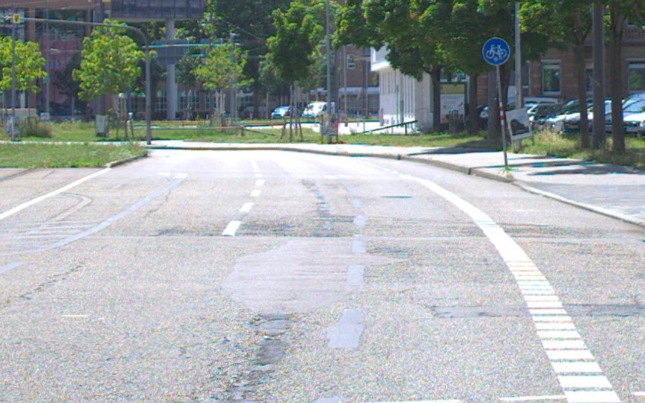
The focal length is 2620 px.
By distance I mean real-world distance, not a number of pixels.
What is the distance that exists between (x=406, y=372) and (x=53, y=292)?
22.1 ft

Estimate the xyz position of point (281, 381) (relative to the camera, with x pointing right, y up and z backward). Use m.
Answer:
(-0.22, -0.96, -14.19)

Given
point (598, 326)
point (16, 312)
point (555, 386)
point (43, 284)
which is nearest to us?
point (555, 386)

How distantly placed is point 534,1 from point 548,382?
5725 cm

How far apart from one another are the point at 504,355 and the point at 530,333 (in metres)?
1.57

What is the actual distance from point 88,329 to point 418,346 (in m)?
2.51

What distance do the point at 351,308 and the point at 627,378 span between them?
17.4 ft

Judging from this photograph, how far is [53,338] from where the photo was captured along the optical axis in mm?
16621

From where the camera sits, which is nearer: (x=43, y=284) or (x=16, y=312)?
(x=16, y=312)

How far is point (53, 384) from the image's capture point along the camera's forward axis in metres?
14.0

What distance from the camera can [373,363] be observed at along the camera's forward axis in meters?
14.9

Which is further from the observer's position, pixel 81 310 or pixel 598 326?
pixel 81 310

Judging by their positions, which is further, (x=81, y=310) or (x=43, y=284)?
(x=43, y=284)

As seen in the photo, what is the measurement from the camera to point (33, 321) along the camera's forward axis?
18082 mm

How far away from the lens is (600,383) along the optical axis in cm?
1372

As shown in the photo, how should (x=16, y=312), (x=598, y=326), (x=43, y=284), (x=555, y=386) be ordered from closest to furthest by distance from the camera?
(x=555, y=386) → (x=598, y=326) → (x=16, y=312) → (x=43, y=284)

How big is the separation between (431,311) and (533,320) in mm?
1132

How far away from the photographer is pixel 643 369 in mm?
14512

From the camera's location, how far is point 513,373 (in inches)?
565

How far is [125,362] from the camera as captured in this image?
15107mm

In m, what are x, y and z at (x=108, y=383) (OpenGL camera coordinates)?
(-1.14, -0.96, -14.09)

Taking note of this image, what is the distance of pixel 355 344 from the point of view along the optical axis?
16.3 m

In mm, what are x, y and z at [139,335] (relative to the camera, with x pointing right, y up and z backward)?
(-1166, -849, -16856)
